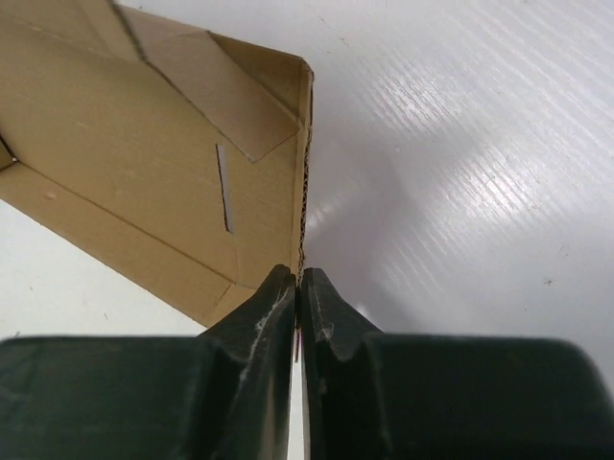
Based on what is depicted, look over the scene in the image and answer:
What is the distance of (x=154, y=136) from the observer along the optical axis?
0.635 ft

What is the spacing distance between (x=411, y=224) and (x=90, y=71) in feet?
0.579

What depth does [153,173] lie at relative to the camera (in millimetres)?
208

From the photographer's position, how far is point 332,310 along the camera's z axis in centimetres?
9.5

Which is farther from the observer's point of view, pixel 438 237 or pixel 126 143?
pixel 126 143

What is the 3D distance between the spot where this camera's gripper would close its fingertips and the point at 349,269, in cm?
3.9

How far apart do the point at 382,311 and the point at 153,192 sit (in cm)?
14.2

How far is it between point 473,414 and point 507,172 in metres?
0.143

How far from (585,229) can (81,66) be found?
240 mm

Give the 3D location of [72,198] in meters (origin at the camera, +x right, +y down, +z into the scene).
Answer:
(-0.158, -0.019, 0.254)

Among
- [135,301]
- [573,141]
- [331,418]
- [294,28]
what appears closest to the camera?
[331,418]

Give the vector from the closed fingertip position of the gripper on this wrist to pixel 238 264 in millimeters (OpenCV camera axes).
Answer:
(-34, 2, 61)

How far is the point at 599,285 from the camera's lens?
134 mm

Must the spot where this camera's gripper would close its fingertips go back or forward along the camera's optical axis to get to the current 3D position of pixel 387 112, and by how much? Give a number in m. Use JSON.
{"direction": "forward", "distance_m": 0.025}

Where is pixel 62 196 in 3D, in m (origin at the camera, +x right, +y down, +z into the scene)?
(-0.166, -0.021, 0.256)

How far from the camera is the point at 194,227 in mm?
213

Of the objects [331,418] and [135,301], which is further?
[135,301]

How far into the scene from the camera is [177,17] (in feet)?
0.800

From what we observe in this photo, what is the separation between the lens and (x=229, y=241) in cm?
20.6

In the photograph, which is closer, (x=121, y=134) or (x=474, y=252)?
(x=474, y=252)

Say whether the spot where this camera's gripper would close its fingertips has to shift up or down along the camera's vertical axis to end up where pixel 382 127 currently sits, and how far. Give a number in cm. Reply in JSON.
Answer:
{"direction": "up", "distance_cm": 6.5}

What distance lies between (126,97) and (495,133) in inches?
6.85

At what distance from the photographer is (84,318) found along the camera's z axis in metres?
0.280

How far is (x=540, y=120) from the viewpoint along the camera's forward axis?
0.145 meters

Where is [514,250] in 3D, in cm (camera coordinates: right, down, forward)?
(8.3, 0.9, 14.8)

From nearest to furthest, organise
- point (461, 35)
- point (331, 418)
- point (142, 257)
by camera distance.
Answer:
point (331, 418), point (461, 35), point (142, 257)
